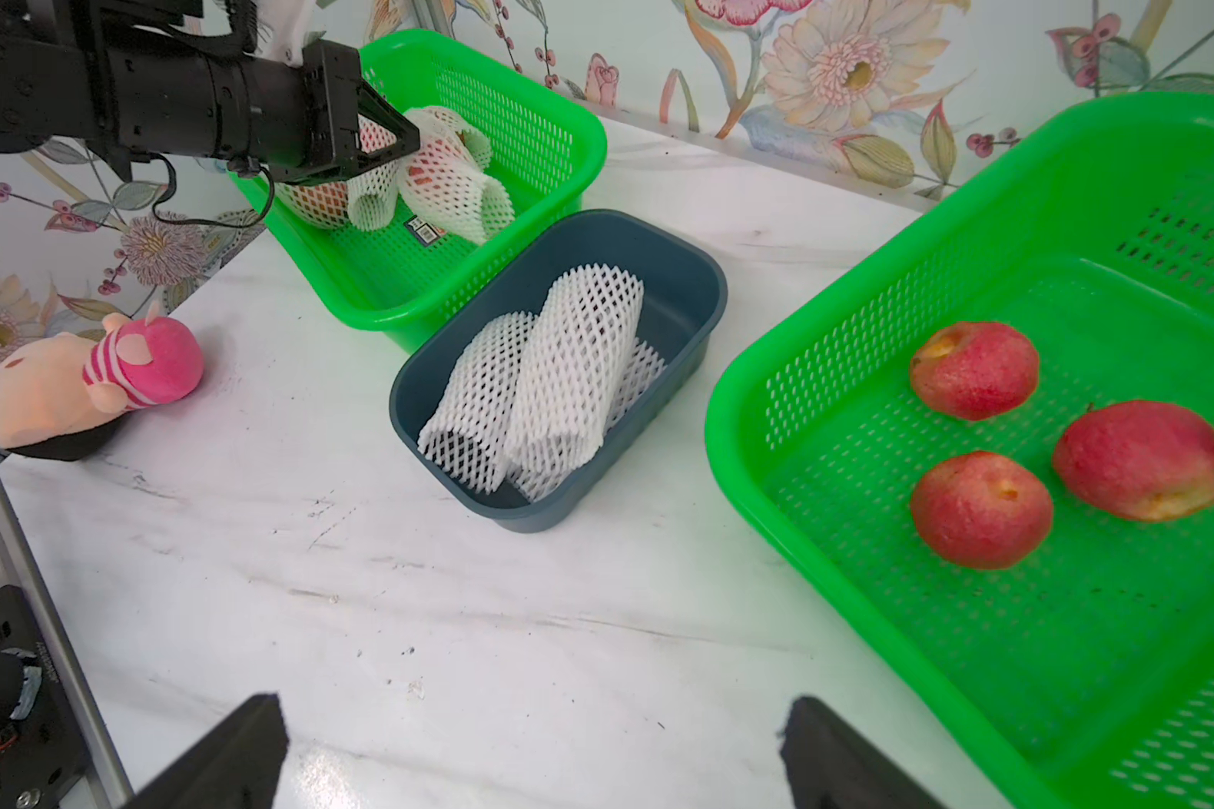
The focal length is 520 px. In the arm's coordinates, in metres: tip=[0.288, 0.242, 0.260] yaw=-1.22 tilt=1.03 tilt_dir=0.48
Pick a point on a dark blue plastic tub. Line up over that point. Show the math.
Dark blue plastic tub: at (686, 302)
Where the gripper would land: (625, 773)
Offset right in the image ≈ 0.077 m
Offset up in the image ≈ 0.304 m
Image right, in the arm's axes = (cos(yaw), sin(yaw)) = (cos(-1.22), sin(-1.22)) = (0.344, -0.939)
Image up, in the arm's axes = (-sin(yaw), cos(yaw)) = (0.939, 0.344)
Move = offset right * image right + offset up * image up = 0.077 * (0.344, -0.939) + 0.304 * (0.939, 0.344) = (0.312, 0.032) m
Goal = tip + move = (0.288, 0.242) + (0.312, 0.032) = (0.600, 0.274) m
Distance to move = sqrt(0.312^2 + 0.032^2) = 0.314 m
Lined up to begin with (within 0.02 m)? 0.314 >= 0.02, so no
